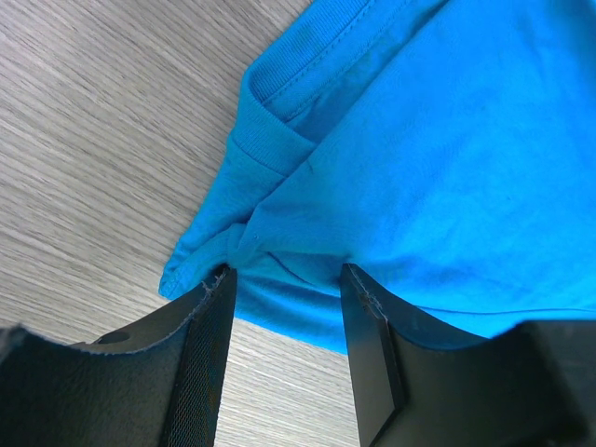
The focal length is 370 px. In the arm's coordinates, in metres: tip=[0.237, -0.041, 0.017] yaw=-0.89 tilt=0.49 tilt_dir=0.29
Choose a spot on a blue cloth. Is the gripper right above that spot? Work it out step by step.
Blue cloth: pixel (413, 140)
Going straight down, the gripper lands at: (290, 270)
Error right in the picture ≈ 0.047 m
Error up in the picture ≈ 0.051 m
Picture right, in the arm's axes = (cos(yaw), sin(yaw)) = (cos(-0.89), sin(-0.89)) = (0.629, -0.777)
Picture up, in the arm's axes = (-sin(yaw), cos(yaw)) = (0.777, 0.629)
Move = error right × picture right + error up × picture up = 0.047 × (0.629, -0.777) + 0.051 × (0.777, 0.629) = (0.069, -0.004) m
New position = tip + move = (0.237, -0.041) + (0.069, -0.004) = (0.306, -0.045) m
Distance to move = √(0.069² + (-0.004)²) = 0.069 m
Lined up (within 0.02 m)? 0.069 ≥ 0.02, so no
